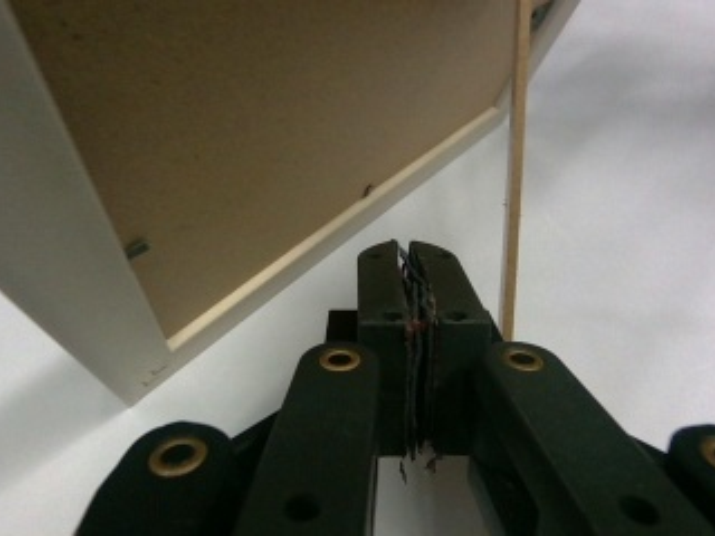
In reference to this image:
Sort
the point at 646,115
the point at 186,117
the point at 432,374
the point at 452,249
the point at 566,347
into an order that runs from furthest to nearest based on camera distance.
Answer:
the point at 646,115 → the point at 452,249 → the point at 566,347 → the point at 186,117 → the point at 432,374

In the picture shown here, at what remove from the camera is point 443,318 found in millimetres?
82

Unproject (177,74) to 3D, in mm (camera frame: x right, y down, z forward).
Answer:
(-35, -37, 93)

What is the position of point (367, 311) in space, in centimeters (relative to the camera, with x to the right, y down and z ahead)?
(0.2, 0.8, 8.4)

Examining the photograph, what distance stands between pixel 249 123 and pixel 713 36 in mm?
404

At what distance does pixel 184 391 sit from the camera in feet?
0.61

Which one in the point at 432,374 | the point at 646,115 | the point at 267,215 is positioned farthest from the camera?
the point at 646,115

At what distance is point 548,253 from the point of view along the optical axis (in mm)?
229

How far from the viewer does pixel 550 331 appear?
20.3 centimetres

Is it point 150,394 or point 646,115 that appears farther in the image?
point 646,115

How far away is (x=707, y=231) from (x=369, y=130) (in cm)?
18.3

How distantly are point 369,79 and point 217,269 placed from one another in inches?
3.10

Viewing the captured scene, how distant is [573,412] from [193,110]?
3.57 inches

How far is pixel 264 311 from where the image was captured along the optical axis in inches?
8.26

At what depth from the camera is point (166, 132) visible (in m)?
0.10

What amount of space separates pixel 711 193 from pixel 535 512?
264 millimetres

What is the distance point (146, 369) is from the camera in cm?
16.9

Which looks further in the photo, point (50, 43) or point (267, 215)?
point (267, 215)

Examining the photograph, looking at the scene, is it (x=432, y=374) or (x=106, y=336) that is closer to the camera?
(x=432, y=374)

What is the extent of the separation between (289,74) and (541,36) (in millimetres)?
163

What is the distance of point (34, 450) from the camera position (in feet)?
0.57

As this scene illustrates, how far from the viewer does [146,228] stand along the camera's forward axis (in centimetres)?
11.8

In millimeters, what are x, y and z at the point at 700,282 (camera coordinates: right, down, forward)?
(155, 7, 218)
